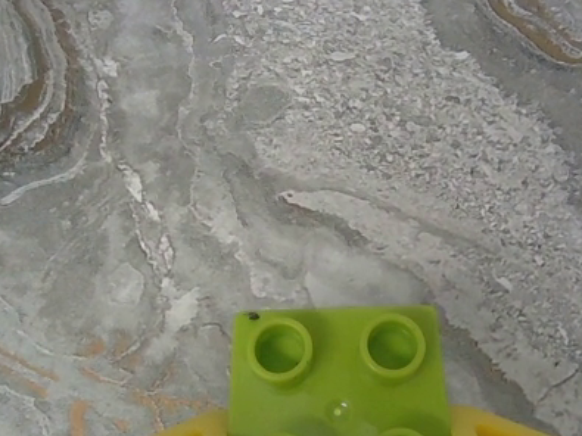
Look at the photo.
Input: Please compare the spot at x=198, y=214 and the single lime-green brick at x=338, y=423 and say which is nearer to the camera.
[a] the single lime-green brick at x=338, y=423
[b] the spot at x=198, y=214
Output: a
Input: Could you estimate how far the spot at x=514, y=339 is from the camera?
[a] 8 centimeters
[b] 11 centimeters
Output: b
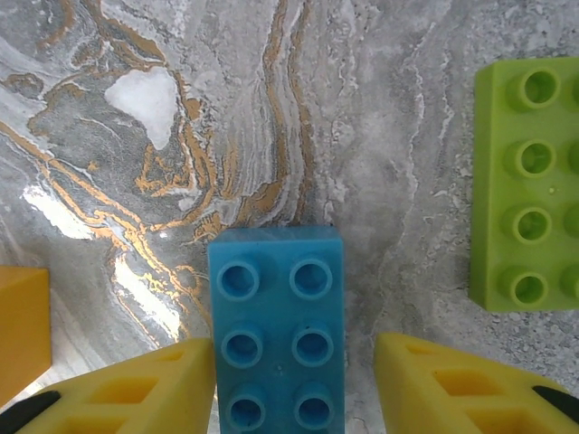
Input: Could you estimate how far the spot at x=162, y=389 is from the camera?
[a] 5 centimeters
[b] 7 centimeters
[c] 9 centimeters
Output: b
